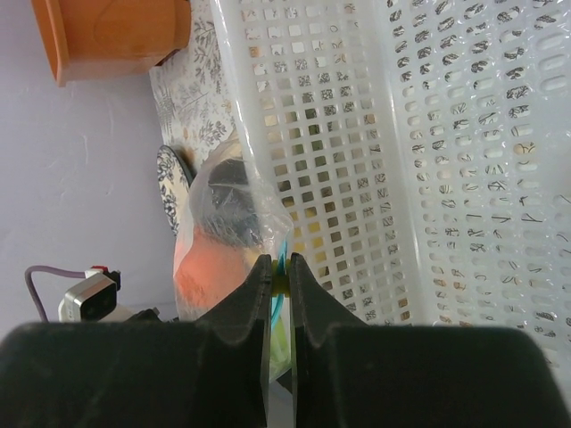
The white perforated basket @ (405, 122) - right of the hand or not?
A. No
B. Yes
B
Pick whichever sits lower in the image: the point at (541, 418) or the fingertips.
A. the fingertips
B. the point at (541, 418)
B
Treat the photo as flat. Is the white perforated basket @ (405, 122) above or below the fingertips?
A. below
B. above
B
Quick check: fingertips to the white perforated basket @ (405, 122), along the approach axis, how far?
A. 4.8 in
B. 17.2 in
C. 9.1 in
A
